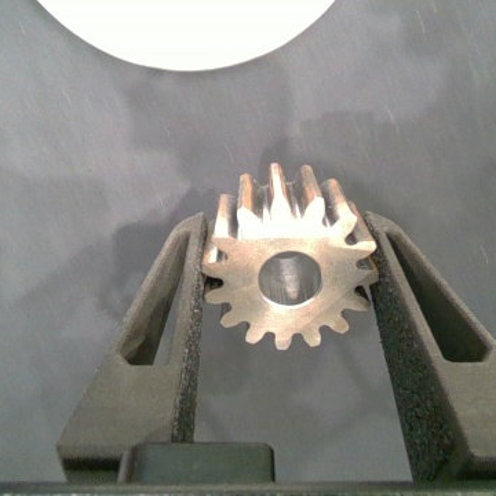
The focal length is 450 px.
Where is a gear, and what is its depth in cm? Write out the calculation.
Position in the image: (292, 245)
Endpoints: (204, 256), (368, 256)
Span in the image = 368 - 204 = 164 px
Real span ~ 3.7 cm
Distance from the camera = focal length * real span / span in the image = 450 * 3.7 / 164 = 10.2 cm
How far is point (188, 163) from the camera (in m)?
0.18
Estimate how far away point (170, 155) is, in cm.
17.7
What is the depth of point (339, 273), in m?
0.10
